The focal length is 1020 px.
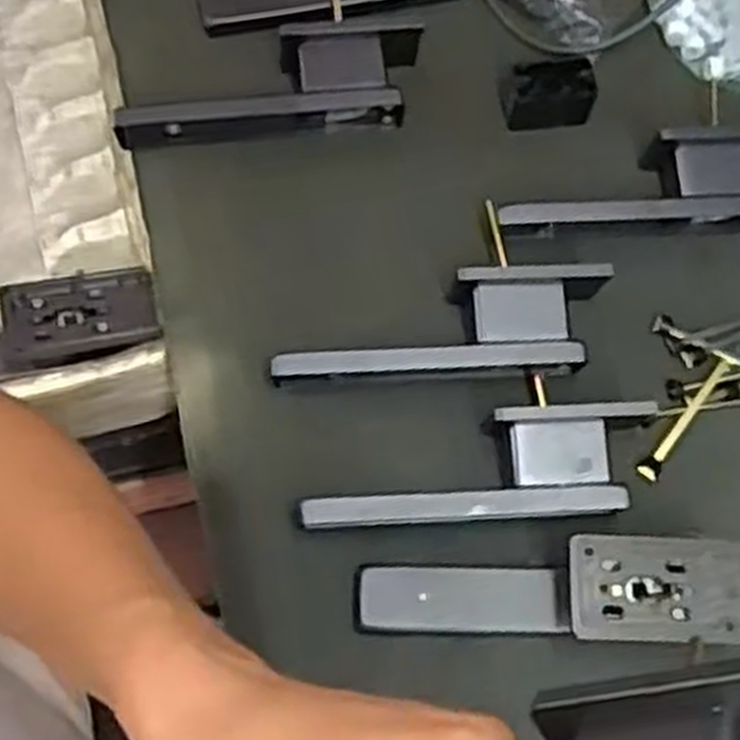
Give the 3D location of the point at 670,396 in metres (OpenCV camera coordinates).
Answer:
(0.170, 0.015, 0.567)

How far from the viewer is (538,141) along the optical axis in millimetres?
631

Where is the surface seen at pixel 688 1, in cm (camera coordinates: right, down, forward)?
(20.4, -23.6, 63.8)

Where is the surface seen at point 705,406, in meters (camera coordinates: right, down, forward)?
(0.188, 0.021, 0.564)

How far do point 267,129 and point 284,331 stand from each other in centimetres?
13.3

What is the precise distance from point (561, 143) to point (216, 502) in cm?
30.5

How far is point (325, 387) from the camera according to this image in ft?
1.859

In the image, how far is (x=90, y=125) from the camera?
68.7cm

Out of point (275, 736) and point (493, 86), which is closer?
point (275, 736)

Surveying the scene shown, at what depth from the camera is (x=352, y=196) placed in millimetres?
610

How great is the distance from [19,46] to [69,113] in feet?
0.306

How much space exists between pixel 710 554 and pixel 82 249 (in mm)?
421

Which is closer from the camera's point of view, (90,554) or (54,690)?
(90,554)

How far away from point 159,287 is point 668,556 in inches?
12.68

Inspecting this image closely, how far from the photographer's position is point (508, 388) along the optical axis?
0.562m

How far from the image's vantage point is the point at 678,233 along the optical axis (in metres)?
0.606

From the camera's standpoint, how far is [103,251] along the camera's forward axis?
2.155 feet

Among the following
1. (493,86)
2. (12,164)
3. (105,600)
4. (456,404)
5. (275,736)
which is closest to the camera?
(275,736)

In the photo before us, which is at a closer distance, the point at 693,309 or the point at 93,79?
the point at 693,309

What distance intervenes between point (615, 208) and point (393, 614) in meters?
0.256

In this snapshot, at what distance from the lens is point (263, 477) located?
53.7 centimetres

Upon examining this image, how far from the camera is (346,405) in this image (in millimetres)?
563

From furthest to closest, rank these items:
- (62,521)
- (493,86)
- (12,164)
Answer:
(12,164) > (493,86) > (62,521)
